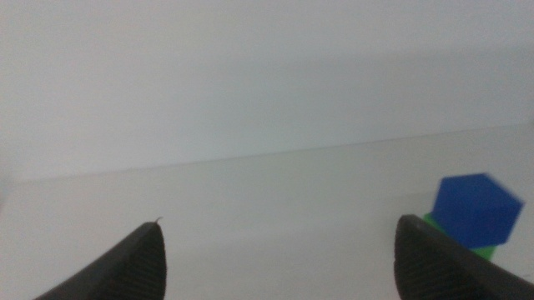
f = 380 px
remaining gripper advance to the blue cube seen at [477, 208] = 19.9 cm
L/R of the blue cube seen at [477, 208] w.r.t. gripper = Right
